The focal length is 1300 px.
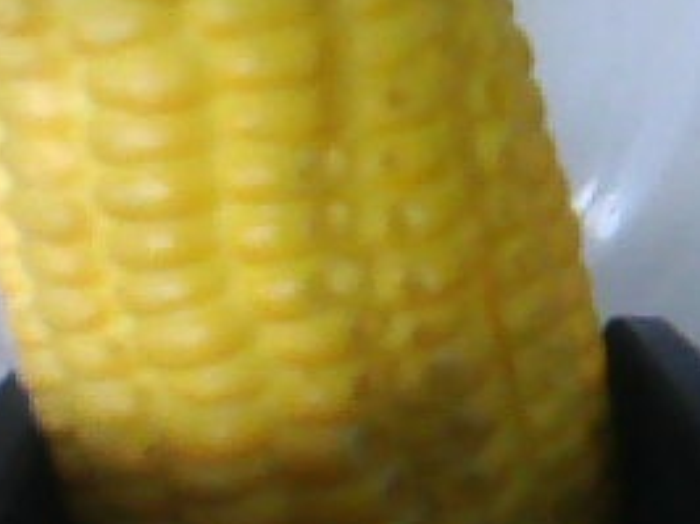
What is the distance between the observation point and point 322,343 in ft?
0.299

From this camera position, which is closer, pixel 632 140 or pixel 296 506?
pixel 296 506

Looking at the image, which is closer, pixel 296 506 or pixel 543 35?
pixel 296 506

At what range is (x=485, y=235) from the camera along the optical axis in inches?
3.71

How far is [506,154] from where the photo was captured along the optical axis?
0.312 ft

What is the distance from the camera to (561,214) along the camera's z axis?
0.335ft

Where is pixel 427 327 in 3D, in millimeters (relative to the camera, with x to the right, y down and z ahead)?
(6, 5, 93)

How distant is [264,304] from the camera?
9.0 cm

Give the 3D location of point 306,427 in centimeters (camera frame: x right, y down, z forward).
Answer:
(-0.3, 1.1, 9.3)

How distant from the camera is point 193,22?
8.4cm

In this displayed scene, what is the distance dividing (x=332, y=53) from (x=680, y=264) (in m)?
0.145

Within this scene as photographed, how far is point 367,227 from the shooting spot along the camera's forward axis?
0.090 metres

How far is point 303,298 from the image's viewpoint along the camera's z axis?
9.0cm

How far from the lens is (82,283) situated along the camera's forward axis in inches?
3.59

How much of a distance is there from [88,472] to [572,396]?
0.037 m

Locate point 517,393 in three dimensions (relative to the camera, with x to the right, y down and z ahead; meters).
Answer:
(0.012, 0.010, 0.098)

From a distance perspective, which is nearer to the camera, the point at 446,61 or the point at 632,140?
the point at 446,61

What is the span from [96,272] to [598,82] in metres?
0.147

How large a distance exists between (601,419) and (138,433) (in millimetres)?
38
